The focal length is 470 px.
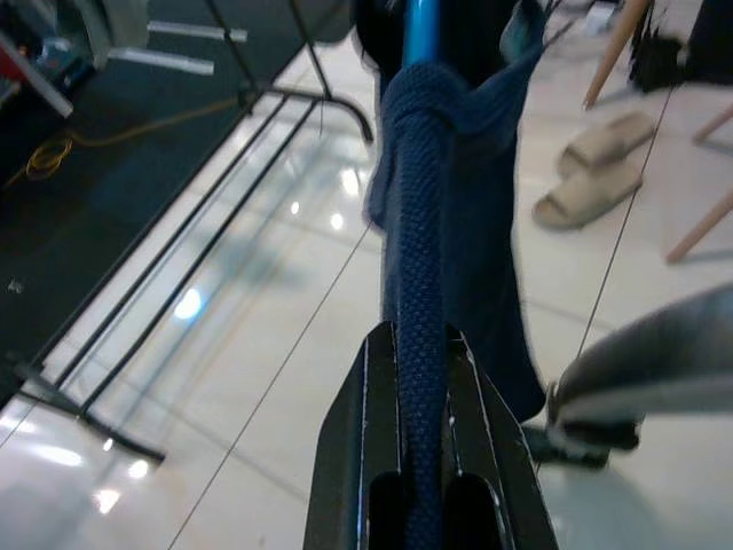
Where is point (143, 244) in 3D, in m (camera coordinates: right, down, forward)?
(-0.592, -0.073, 1.214)

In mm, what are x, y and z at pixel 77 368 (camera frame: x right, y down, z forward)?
(-664, 218, 1049)

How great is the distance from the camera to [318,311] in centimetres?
101.2

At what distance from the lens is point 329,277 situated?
1054 millimetres

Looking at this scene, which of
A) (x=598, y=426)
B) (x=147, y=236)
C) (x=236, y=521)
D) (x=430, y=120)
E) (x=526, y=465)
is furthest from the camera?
(x=147, y=236)

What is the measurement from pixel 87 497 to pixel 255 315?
18.56 inches

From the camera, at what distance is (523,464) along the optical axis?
65 millimetres

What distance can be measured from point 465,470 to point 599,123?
131.7 centimetres

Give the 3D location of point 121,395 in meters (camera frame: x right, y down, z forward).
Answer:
(-0.534, 0.266, 0.996)

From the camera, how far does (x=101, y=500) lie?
88.5cm

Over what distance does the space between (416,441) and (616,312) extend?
0.95 m

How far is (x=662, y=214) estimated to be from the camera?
0.99 meters

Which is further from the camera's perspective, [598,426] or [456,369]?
[598,426]

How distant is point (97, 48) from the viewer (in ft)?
2.28

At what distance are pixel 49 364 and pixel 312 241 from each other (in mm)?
672

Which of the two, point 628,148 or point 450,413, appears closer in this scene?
point 450,413

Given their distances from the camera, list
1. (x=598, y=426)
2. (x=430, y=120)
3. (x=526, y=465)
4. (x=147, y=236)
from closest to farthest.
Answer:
1. (x=526, y=465)
2. (x=430, y=120)
3. (x=598, y=426)
4. (x=147, y=236)

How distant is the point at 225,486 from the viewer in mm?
852

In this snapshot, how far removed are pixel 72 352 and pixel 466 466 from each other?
124.9 centimetres

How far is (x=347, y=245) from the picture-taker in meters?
1.09

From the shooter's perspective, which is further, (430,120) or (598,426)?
(598,426)

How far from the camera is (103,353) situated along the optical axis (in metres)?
1.06

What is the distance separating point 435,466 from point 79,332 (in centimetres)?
126.0
